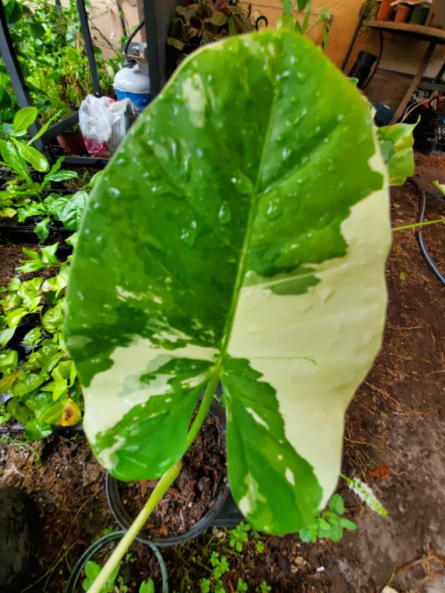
**Is the camera closer to the black plastic nursery pot at (x=206, y=521) than to the white plastic bag at (x=104, y=123)? Yes or no?**
yes

**How far from point (x=373, y=422) is the large variegated leaf at (x=236, y=272)? No need to be exact.**
Best guess: 107 centimeters.

**What depth would a depth sensor at the camera report for the metal gas cylinder at (x=133, y=84)? No need to be exact.**
202 centimeters.

**Tell me: point (x=38, y=497) or the large variegated leaf at (x=236, y=272), which is nearer the camera?**
The large variegated leaf at (x=236, y=272) is closer.

**Does the camera see point (x=200, y=94) at a greater distance than point (x=430, y=403)? Yes or no?**
no

**What depth does the camera see point (x=373, y=422) at? No need to be exact.**
I'd say 129 centimeters.

